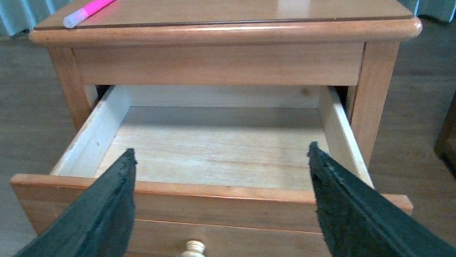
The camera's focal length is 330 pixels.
To bring the jaws onto the drawer located at <213, 195> vertically in the wrist view, the gripper should travel 164 millimeters down.
The gripper-frame move from the fingertips to the round pale knob located at <193, 255> is 5 millimeters left, 231 millimeters down and 114 millimeters forward.
Along the tool axis, the drawer located at <213, 195> sits beyond the tool tip by 128 millimeters.
The pink marker located at <91, 8> lies ahead of the gripper tips, along the gripper axis, by 384 millimeters.
